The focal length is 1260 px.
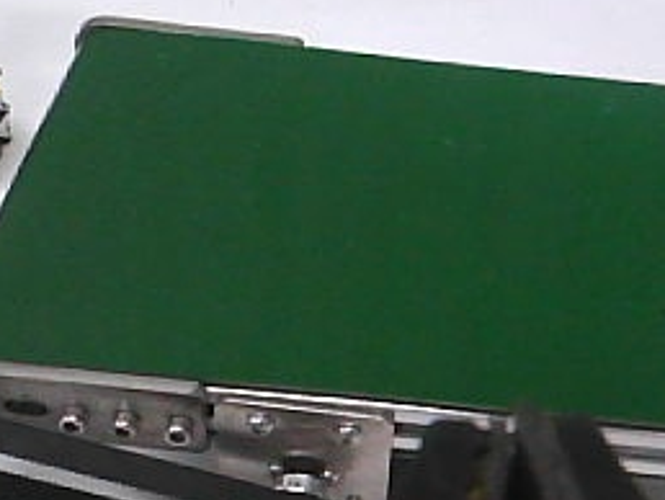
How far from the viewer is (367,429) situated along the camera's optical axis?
350mm

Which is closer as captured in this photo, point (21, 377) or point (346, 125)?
point (21, 377)

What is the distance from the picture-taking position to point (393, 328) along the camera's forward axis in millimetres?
362

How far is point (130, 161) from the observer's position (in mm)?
411

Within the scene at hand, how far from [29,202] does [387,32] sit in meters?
0.22

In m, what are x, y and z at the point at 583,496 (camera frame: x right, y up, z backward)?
(0.019, -0.019, -0.094)

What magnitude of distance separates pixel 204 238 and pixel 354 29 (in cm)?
20.8

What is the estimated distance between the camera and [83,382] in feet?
1.15

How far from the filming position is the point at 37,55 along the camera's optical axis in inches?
21.72

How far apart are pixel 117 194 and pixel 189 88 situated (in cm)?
5.2

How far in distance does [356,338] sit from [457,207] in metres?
0.06

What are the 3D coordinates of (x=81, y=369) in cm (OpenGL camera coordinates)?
(-6.6, -3.2, -35.4)

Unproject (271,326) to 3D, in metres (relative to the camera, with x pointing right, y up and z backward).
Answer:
(-0.017, -0.021, -0.364)

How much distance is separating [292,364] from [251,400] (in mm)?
15

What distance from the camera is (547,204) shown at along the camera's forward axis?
15.56 inches

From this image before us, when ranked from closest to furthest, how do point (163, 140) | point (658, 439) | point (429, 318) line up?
1. point (658, 439)
2. point (429, 318)
3. point (163, 140)

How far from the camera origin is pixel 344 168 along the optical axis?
16.03 inches

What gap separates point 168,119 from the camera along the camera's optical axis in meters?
0.42

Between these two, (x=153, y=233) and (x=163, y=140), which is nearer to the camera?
(x=153, y=233)

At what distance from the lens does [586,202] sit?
0.40 metres

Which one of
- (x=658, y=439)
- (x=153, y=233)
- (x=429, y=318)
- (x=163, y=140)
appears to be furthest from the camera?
(x=163, y=140)

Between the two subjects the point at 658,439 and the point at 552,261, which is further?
the point at 552,261
